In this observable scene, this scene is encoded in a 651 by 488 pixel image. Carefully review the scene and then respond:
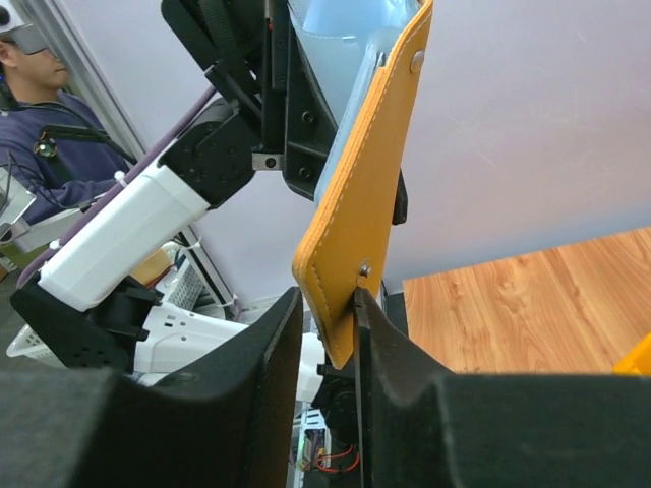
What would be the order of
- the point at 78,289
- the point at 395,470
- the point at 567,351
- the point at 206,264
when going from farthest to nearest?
the point at 206,264 > the point at 567,351 > the point at 78,289 > the point at 395,470

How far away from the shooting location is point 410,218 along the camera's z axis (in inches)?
29.32

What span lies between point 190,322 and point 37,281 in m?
0.143

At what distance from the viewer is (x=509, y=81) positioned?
60.7cm

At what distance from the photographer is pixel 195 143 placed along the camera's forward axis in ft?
1.056

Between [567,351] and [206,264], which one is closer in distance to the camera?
[567,351]

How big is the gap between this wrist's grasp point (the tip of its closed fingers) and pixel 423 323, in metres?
0.568

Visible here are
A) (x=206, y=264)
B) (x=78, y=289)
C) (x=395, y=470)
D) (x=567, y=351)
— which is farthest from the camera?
(x=206, y=264)

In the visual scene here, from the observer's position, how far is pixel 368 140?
12.1 cm

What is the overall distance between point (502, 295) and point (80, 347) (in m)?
0.570

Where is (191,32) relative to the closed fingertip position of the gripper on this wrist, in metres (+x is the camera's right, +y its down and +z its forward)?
(-0.087, -0.156, 0.136)

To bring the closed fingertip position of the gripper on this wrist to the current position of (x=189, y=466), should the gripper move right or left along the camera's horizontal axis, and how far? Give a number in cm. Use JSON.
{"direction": "left", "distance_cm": 1.7}

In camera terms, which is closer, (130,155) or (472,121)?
(472,121)

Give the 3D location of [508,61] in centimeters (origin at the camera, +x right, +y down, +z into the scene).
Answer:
(25.4, -25.4, 59.2)

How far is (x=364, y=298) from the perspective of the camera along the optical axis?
131 mm

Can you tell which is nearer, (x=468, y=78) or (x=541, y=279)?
(x=468, y=78)

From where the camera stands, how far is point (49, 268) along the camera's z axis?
392 millimetres

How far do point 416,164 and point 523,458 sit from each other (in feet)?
2.251

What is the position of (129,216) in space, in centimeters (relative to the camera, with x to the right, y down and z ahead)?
(-15.9, -2.3, 36.4)

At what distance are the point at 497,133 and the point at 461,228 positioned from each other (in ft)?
0.567

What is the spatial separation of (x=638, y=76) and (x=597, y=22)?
10.4 cm

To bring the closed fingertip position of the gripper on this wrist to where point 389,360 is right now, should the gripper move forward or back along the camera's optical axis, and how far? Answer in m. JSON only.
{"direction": "back", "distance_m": 0.064}

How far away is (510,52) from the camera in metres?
0.585

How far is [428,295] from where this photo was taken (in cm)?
73.2

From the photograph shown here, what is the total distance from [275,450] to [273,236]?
2.305ft

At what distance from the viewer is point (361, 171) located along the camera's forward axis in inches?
4.90

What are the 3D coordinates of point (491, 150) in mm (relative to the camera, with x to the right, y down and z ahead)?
(259, -145, 667)
